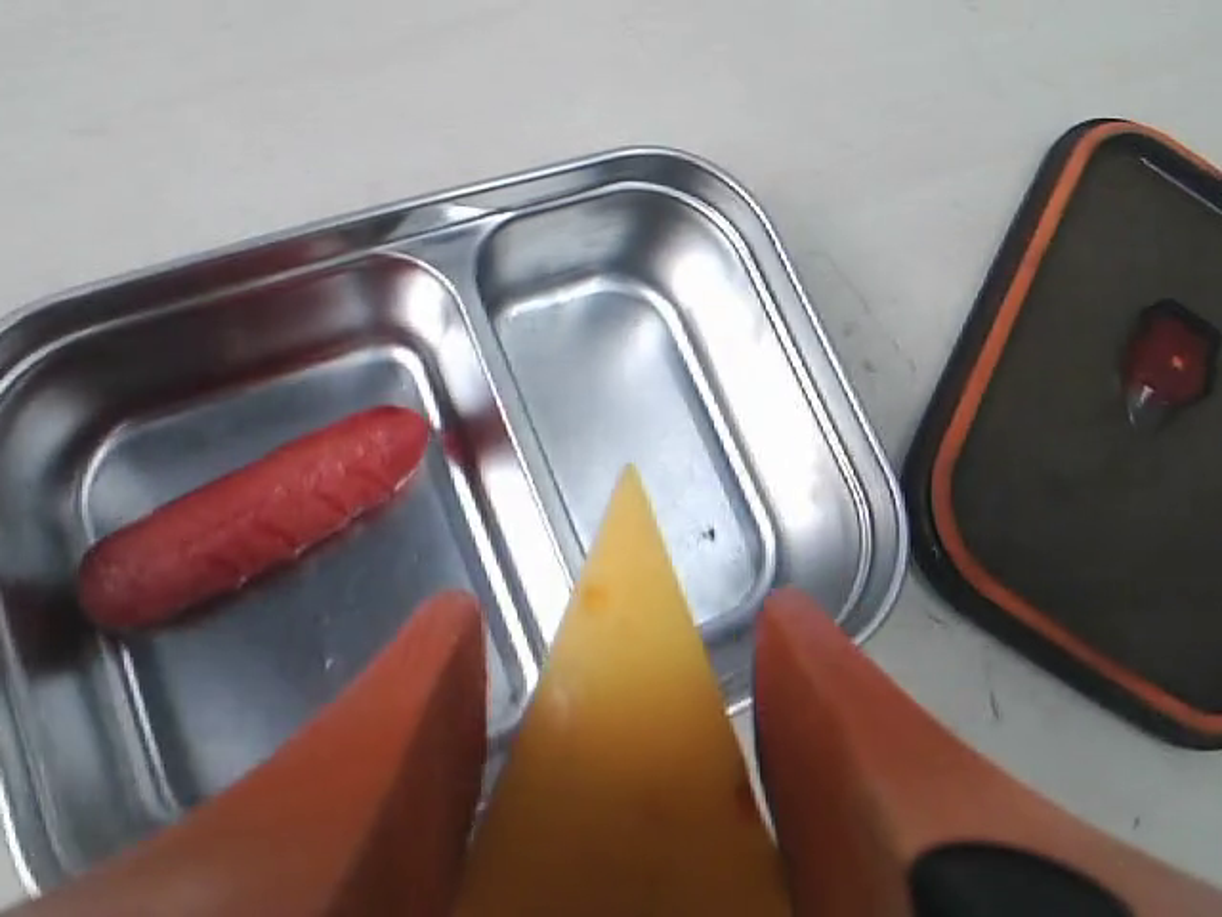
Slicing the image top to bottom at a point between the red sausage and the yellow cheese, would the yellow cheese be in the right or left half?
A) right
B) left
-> A
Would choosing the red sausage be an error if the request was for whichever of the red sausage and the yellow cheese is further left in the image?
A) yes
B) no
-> B
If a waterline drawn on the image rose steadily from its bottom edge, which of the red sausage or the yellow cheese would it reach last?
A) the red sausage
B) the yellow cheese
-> A
